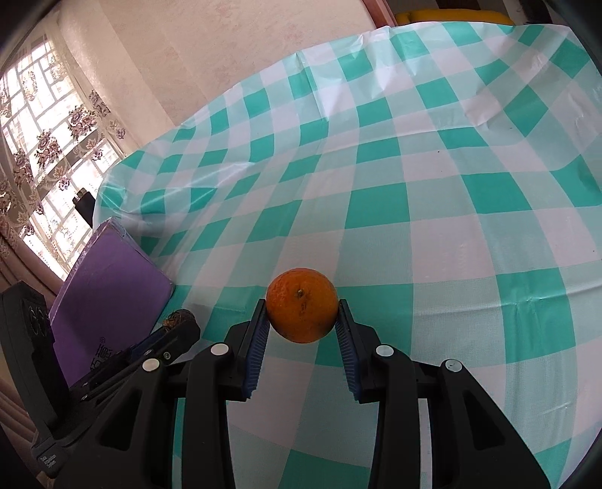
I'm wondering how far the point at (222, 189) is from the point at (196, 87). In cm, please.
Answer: Approx. 79.5 cm
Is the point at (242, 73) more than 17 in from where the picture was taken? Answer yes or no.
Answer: Yes
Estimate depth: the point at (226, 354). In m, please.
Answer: Approx. 0.075 m
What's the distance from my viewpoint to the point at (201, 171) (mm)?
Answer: Approx. 430 mm
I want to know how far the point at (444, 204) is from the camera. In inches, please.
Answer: Approx. 6.5 in
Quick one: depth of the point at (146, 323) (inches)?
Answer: Approx. 8.8 in
